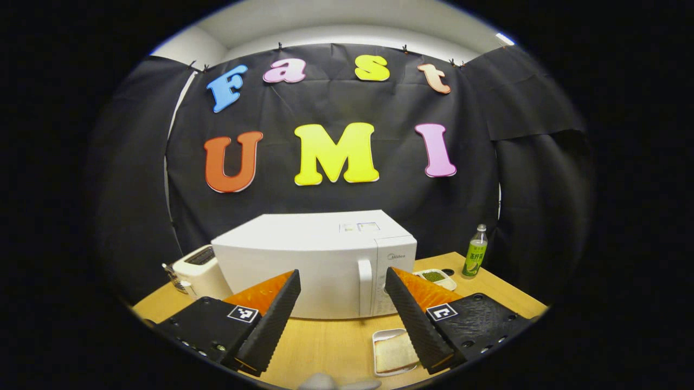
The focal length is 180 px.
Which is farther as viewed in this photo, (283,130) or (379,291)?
(283,130)

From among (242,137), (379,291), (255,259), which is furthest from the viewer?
(242,137)

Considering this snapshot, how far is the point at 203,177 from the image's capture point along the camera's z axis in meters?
0.600

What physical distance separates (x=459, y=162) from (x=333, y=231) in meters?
0.742

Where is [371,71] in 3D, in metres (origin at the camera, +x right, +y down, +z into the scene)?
(0.137, -0.762, 0.681)

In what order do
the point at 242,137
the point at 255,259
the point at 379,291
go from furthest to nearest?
the point at 242,137, the point at 379,291, the point at 255,259

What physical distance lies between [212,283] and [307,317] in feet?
0.824

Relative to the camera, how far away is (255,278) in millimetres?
274

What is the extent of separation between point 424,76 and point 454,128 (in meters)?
0.397

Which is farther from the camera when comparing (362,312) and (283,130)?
(283,130)

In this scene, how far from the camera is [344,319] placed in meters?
0.325

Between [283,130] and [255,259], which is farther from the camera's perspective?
[283,130]

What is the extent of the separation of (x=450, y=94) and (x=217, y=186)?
1.300 m

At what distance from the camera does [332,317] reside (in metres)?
0.306

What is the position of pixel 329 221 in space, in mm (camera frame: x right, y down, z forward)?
(-40, 67, 427)

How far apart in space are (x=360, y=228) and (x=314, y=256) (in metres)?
0.129

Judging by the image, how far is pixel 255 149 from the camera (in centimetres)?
65.5

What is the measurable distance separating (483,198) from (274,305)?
39.03 inches

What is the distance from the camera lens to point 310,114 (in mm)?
689

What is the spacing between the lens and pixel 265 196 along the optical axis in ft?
2.202

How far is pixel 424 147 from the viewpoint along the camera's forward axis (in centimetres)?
71.3

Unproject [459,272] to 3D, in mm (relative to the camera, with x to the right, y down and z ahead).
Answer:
(401, 296, 464)

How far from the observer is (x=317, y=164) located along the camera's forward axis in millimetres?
709
